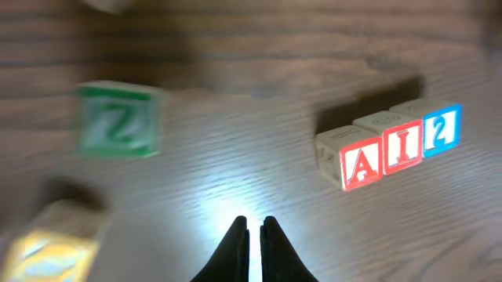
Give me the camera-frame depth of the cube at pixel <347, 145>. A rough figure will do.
It's about 15 cm away.
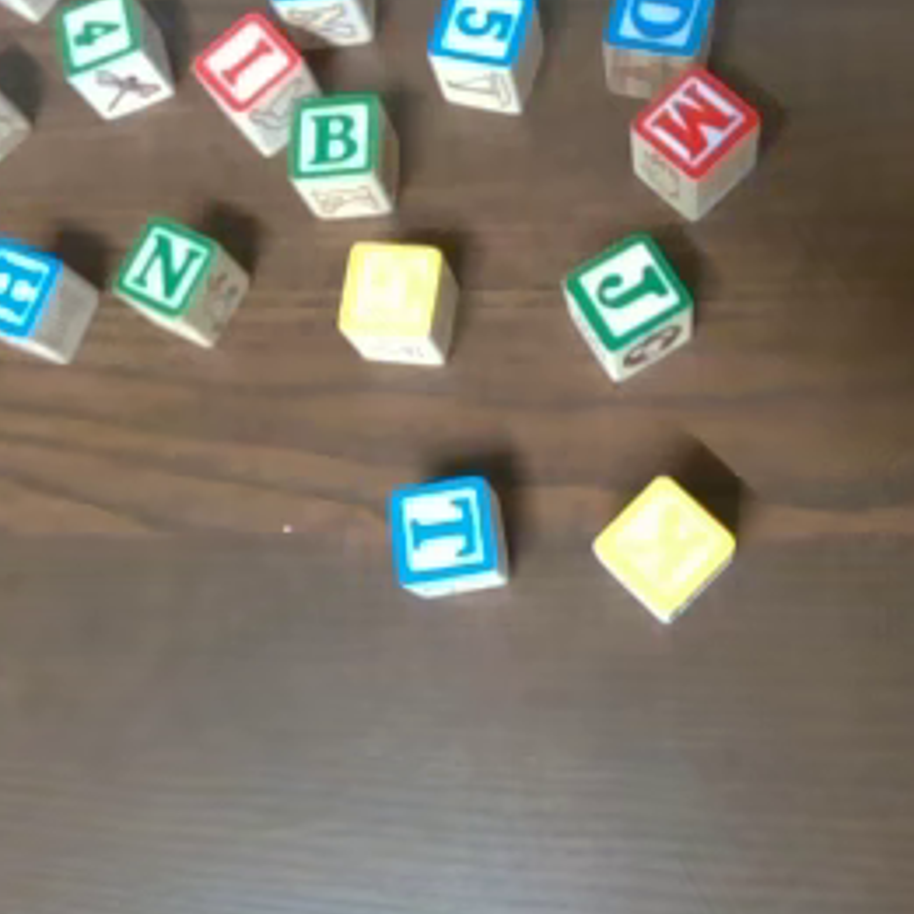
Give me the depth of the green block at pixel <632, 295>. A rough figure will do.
It's about 35 cm away.
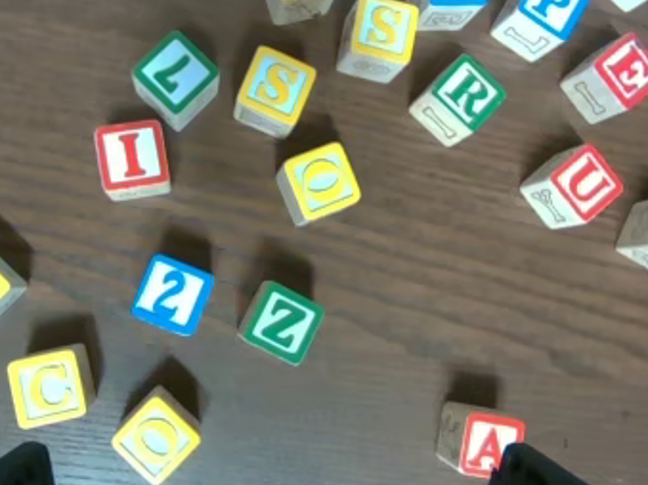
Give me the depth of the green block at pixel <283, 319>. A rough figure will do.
It's about 28 cm away.
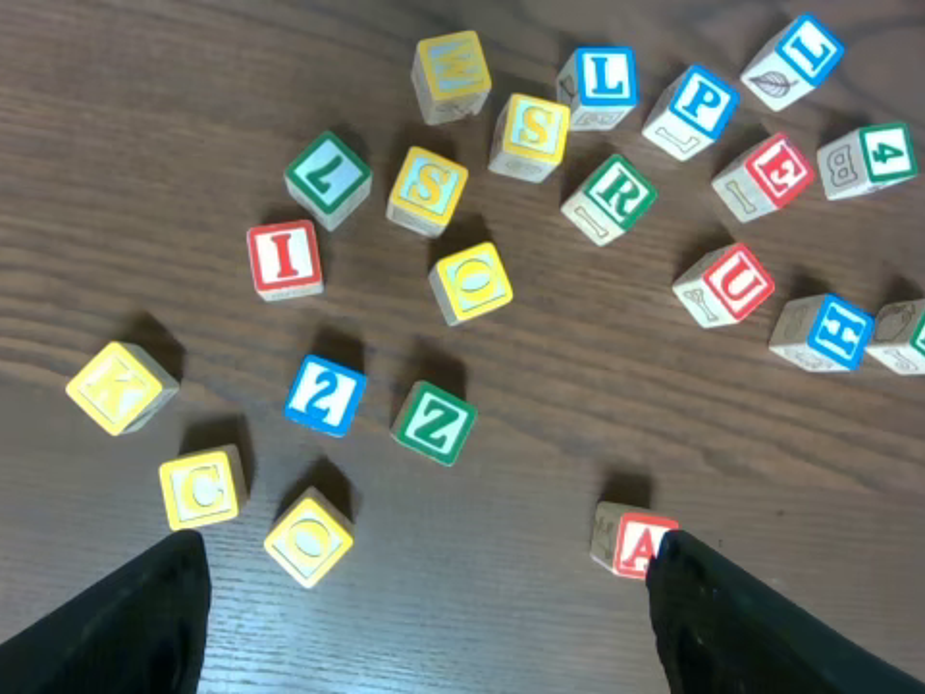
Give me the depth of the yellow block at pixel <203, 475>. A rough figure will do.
It's about 27 cm away.
